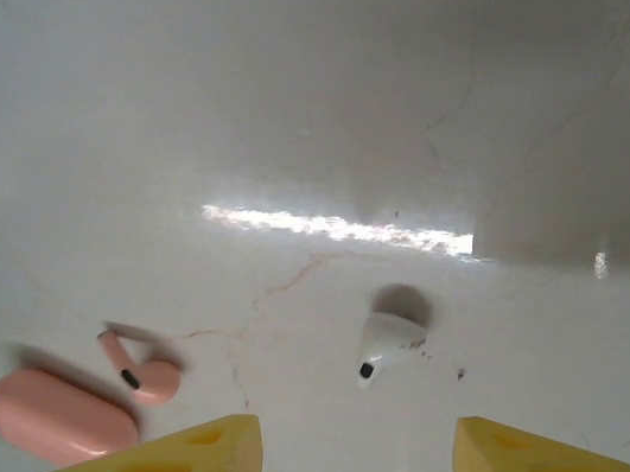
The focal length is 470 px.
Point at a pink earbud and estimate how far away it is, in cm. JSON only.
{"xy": [154, 380], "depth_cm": 15.6}
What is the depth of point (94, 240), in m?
0.14
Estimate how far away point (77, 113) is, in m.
0.11
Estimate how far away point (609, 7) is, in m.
0.08
